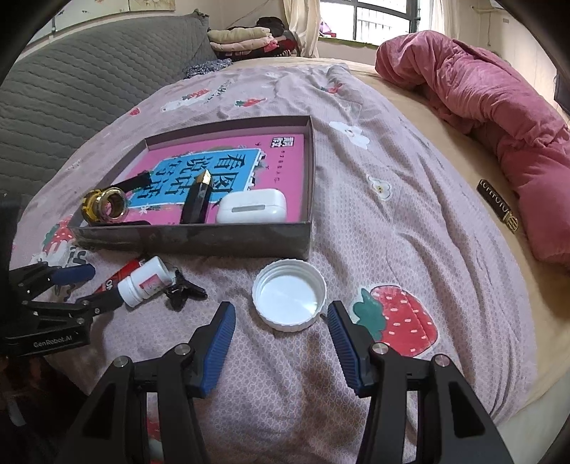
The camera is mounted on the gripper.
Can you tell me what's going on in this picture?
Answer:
A gripper with blue-tipped fingers is held over a bed with a strawberry-patterned cover, where a tray of small items sits near a round white object and a few other loose things.
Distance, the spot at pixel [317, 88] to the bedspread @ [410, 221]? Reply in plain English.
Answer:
Best guess: 20.2 inches.
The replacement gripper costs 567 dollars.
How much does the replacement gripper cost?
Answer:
567 dollars
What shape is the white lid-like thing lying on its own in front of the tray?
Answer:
Round, like a disc
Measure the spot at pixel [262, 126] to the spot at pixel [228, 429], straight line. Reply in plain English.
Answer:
Best guess: 14.0 inches.
